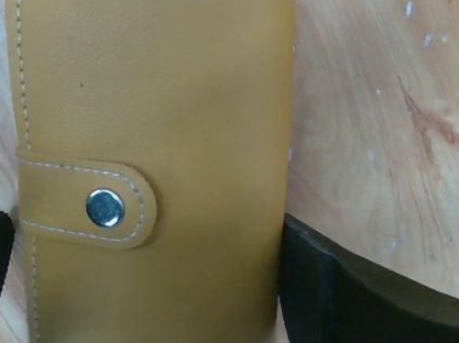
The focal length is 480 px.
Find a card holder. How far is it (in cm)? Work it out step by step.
Pixel: (160, 121)
Endpoints: (19, 185), (285, 183)
Size in the image = √((285 − 19)² + (185 − 183)²) = 266 px
Physical size ≈ 6.7 cm
Distance = focal length × physical size / size in the image = 480 × 6.7 / 266 = 12.1 cm
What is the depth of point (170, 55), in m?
0.108
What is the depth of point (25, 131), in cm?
11.4
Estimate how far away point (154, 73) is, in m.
0.108
